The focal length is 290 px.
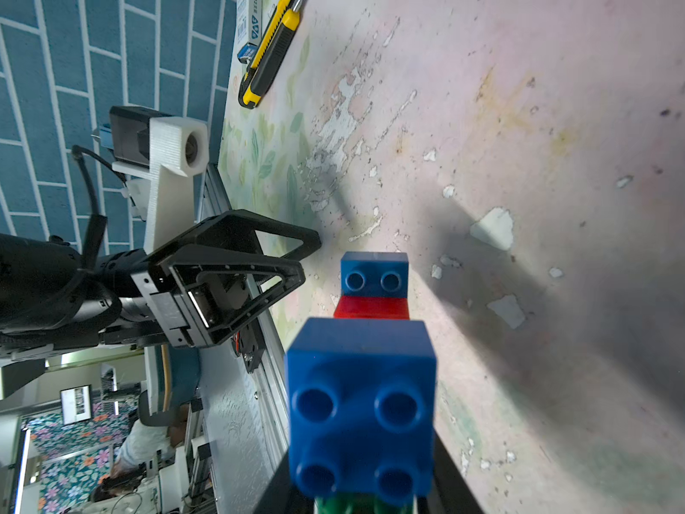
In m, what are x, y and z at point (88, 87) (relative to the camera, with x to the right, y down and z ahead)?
(-0.383, -0.239, 0.466)

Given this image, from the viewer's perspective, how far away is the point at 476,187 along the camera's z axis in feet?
0.455

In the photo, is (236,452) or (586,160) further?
(236,452)

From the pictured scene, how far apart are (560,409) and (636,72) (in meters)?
0.117

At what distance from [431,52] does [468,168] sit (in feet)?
0.221

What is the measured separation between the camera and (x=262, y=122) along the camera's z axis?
0.357m

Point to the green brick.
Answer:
(361, 504)

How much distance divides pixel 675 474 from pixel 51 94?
709mm

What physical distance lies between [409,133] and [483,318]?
10.6 centimetres

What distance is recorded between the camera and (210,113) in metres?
0.551

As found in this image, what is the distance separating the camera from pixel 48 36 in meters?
0.416

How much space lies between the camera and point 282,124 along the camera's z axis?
1.028 feet

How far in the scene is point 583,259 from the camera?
10.5 cm

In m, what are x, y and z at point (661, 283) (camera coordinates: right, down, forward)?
(0.104, 0.008, 0.088)

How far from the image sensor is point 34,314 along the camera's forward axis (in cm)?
18.9

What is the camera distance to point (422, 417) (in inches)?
2.38

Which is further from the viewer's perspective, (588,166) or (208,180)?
(208,180)

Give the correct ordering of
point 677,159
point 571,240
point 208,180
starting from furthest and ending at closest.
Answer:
point 208,180 → point 571,240 → point 677,159

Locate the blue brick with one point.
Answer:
(361, 401)
